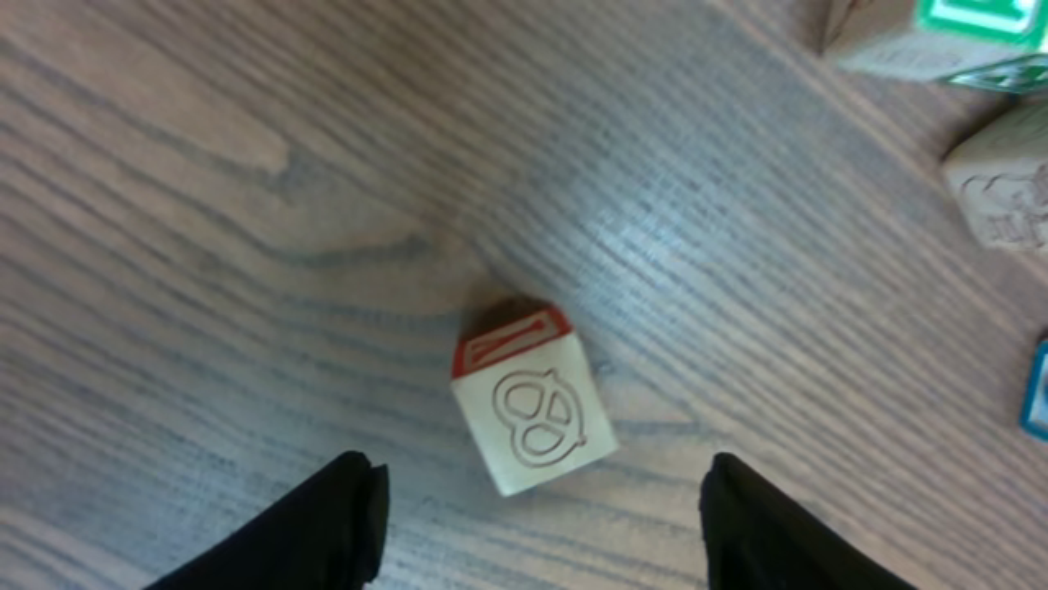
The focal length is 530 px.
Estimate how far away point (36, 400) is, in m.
0.137
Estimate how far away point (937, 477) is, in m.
0.166
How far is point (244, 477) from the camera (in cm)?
14.6
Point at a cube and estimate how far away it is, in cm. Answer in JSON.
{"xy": [521, 379], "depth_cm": 11.6}
